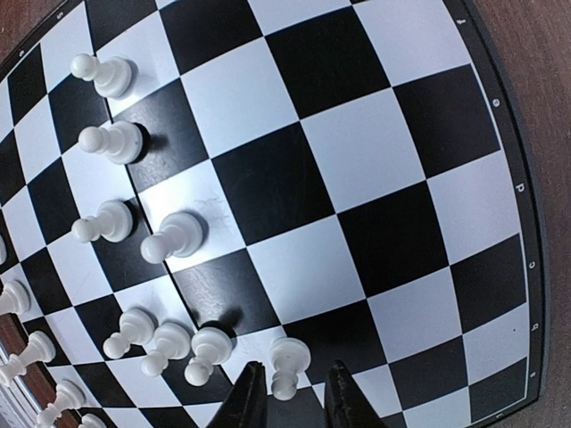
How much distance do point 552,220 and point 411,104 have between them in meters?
0.092

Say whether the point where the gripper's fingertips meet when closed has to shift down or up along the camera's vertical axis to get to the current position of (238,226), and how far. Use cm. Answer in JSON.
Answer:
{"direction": "up", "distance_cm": 5.0}

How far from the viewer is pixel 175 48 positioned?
0.091 metres

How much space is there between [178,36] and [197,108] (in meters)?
0.029

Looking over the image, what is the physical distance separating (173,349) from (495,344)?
131mm

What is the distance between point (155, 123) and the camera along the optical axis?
9.6cm

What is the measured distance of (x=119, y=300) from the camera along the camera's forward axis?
0.110 m

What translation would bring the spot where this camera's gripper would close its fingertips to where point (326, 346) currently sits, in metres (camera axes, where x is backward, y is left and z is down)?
(-0.012, -0.012, -0.005)

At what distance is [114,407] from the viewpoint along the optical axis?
125 mm

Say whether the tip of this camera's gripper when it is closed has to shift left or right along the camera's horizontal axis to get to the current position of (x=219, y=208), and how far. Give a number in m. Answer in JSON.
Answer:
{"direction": "left", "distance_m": 0.025}

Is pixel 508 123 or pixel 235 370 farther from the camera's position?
pixel 235 370

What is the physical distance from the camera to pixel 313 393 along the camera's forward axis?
109 mm

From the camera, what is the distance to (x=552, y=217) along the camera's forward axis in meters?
0.103

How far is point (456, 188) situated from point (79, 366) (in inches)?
7.71

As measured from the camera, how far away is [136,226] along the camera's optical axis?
0.339 ft

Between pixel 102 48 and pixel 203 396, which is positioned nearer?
pixel 102 48

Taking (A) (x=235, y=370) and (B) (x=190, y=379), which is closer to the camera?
(B) (x=190, y=379)

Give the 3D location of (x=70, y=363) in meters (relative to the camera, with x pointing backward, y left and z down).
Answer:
(-0.123, 0.123, 0.085)

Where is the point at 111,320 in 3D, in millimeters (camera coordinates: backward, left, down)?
(-113, 80, 48)

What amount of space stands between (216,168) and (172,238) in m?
0.027

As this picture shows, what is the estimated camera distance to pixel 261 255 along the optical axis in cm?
10.0

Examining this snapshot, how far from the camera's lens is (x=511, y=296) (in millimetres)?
94

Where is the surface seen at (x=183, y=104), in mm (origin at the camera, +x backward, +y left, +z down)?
(-94, 36, -36)

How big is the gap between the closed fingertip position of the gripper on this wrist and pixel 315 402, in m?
0.032

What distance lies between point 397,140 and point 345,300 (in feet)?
0.184
